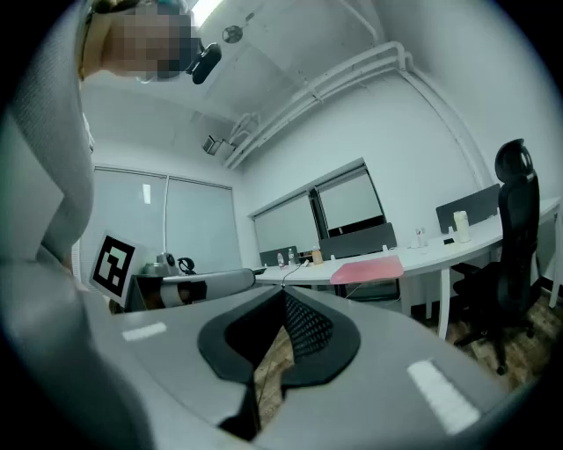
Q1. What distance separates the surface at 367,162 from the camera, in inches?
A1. 47.3 in.

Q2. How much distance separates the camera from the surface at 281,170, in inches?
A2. 77.7 in.

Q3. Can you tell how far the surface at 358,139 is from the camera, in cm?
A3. 125.0 cm.

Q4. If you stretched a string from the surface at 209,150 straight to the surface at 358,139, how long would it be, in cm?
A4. 242.1 cm.

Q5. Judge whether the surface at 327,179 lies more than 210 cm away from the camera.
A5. Nope.

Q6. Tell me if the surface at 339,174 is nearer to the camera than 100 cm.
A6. Nope.

